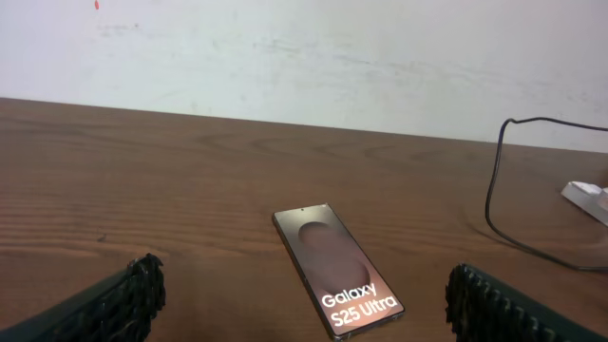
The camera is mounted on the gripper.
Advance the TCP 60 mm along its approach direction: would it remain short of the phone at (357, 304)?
Yep
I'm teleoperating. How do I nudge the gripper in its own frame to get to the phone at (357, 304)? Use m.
0.047 m to the right, 0.157 m down, 0.125 m forward
